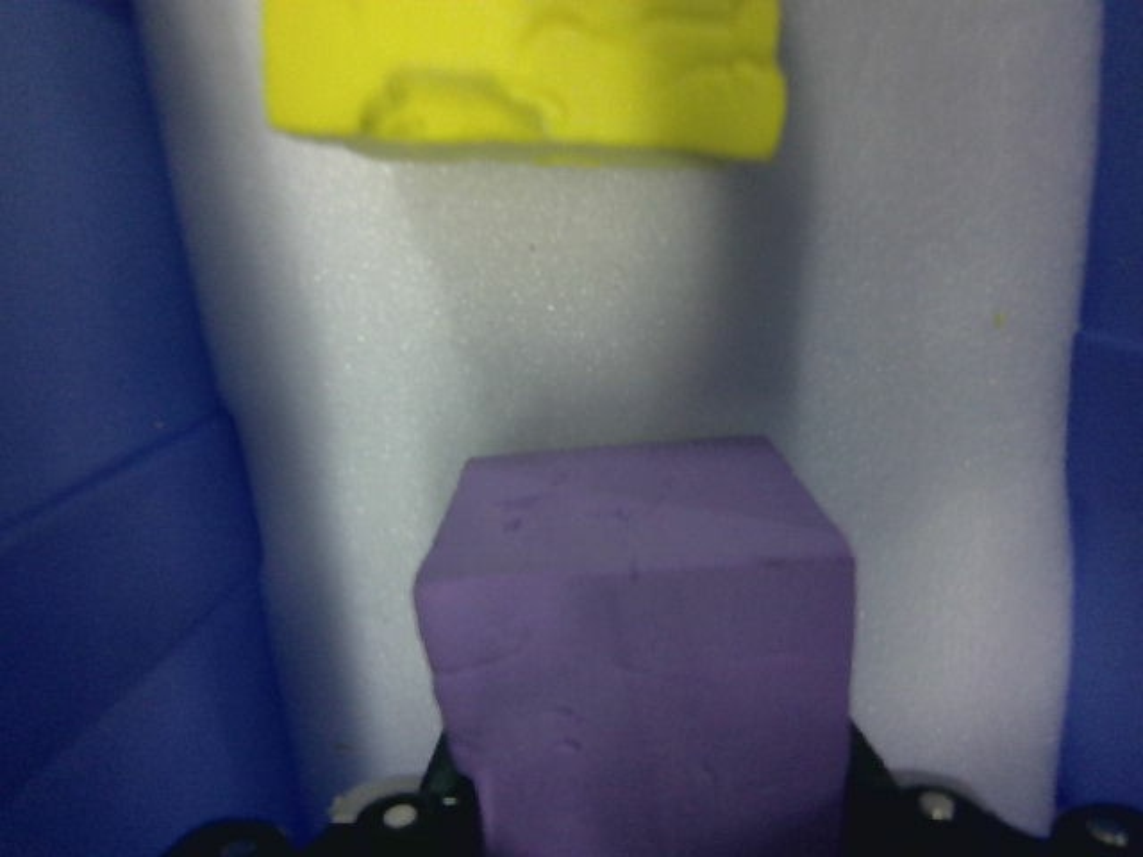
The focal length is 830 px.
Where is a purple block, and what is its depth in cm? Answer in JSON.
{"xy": [636, 607], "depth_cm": 10.3}
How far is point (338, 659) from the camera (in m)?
0.191
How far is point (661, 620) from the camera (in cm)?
10.3
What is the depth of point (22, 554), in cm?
11.0
